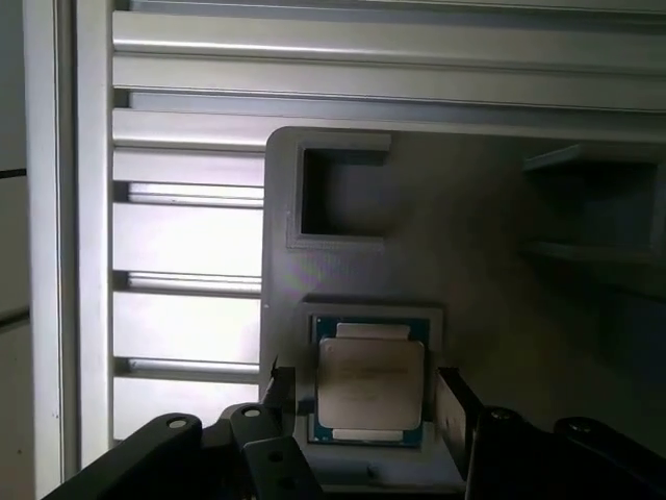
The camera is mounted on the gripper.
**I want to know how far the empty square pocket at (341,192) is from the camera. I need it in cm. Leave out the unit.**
17.1

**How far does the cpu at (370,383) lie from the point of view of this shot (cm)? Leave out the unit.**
16.3

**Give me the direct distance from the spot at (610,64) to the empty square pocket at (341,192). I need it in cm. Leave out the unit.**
12.5

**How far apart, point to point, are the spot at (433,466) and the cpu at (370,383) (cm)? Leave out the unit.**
5.6

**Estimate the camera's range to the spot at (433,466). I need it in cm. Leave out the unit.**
18.2

